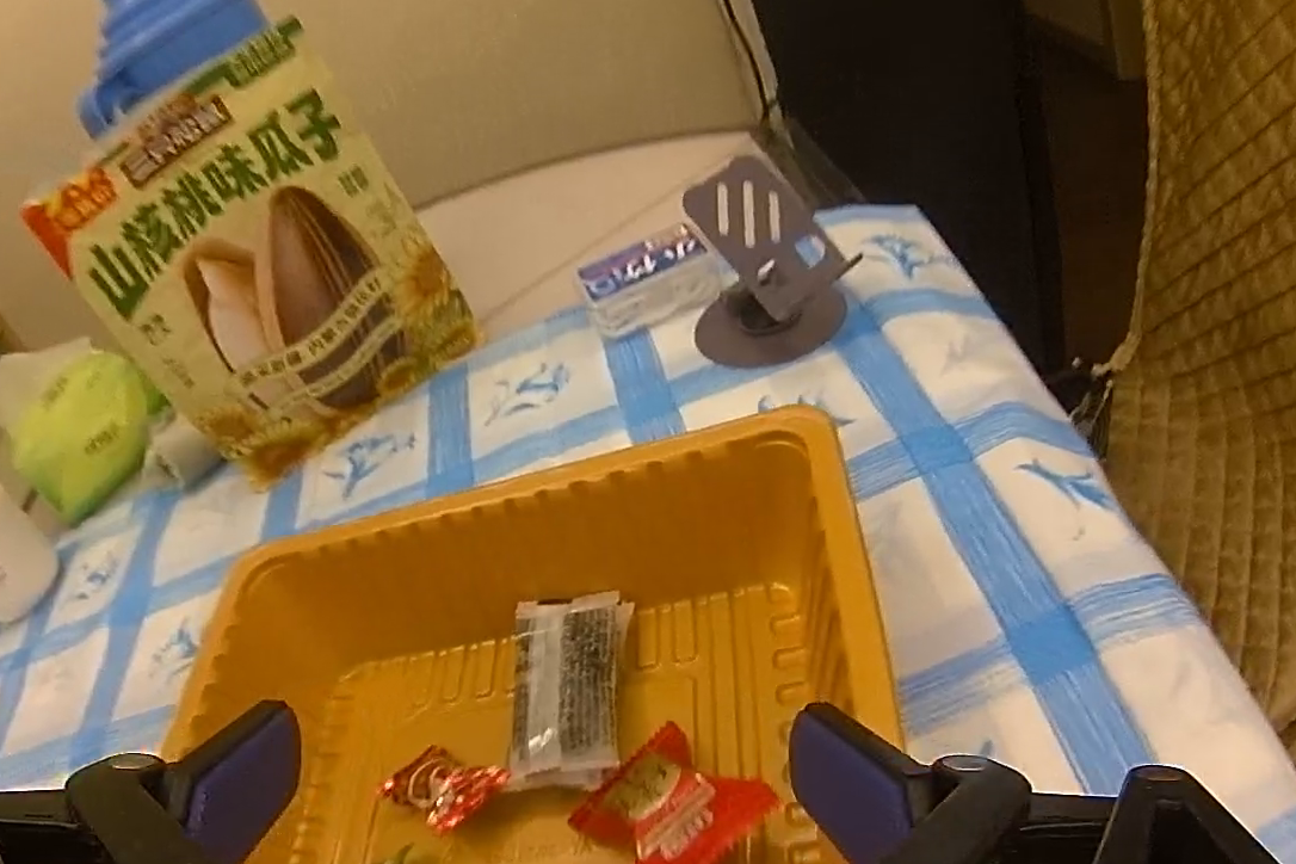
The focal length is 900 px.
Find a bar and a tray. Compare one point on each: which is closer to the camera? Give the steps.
Bar: at (567, 691), depth ~ 33.2 cm
Tray: at (263, 596), depth ~ 39.8 cm
Comparison: 33.2 < 39.8
Closer: bar
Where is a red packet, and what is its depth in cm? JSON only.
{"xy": [668, 810], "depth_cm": 26.4}
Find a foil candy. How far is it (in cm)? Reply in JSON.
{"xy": [444, 787], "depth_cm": 32.0}
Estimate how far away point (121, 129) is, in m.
0.427
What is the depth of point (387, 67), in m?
1.078
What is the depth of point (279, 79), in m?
0.454
